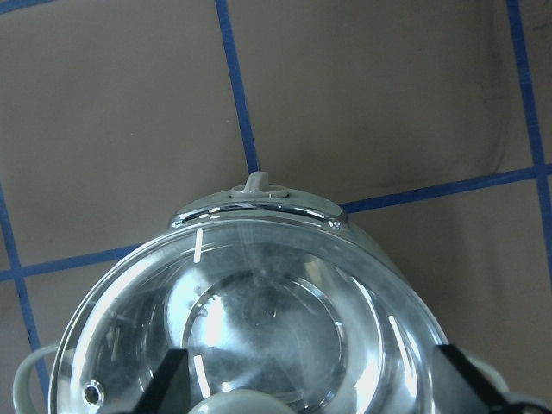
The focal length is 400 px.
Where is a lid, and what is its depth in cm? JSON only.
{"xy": [282, 310], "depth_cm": 30.4}
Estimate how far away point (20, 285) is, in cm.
37.4
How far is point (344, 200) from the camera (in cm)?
35.1
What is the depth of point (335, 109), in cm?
34.5
